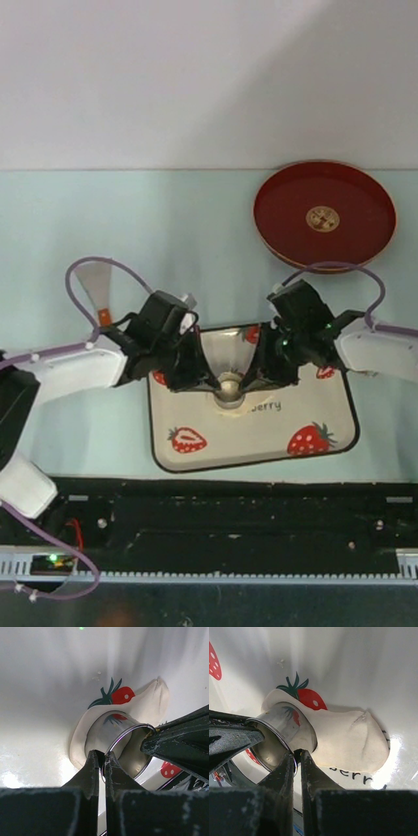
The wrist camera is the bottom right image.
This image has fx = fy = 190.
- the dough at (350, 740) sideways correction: Right 37 millimetres
